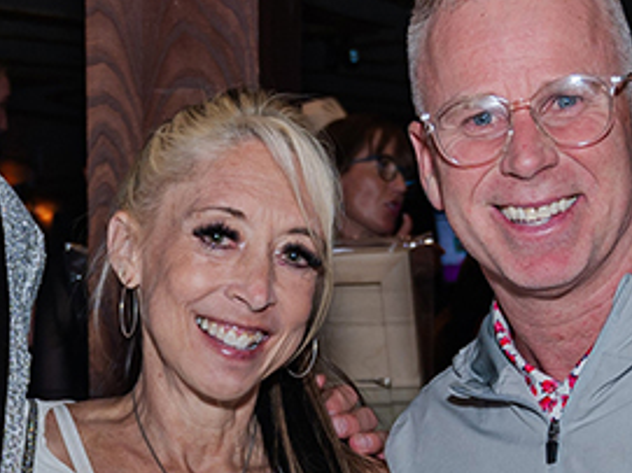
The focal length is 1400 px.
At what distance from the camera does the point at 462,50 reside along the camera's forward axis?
1.73m

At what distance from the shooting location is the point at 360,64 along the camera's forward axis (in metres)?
12.5

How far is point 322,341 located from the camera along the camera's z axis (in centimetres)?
254

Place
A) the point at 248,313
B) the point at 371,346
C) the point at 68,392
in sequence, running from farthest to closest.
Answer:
the point at 68,392
the point at 371,346
the point at 248,313

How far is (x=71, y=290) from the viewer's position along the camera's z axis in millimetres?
3031

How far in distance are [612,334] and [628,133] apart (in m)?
0.25

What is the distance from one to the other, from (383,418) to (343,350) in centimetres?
17

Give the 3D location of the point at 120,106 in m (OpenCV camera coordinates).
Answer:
(-0.34, -0.22, 2.38)

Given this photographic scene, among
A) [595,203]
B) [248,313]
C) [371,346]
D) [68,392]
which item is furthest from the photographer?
[68,392]

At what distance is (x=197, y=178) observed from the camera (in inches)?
83.9

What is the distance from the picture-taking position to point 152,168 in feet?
7.17

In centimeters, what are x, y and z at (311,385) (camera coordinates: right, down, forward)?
(-1, 24, 226)

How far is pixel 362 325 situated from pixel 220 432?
0.47 m

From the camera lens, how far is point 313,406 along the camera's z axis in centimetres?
224

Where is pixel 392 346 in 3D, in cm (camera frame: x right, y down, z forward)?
(14, 20, 258)

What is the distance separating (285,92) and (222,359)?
0.66 metres

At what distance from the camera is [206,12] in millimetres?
2350

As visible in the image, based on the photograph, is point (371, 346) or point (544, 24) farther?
point (371, 346)

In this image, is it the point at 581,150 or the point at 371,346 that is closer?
the point at 581,150

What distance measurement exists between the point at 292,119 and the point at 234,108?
93 mm

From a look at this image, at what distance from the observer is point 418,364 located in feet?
8.58

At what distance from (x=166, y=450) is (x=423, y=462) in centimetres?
45

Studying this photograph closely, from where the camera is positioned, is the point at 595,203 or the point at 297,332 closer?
the point at 595,203
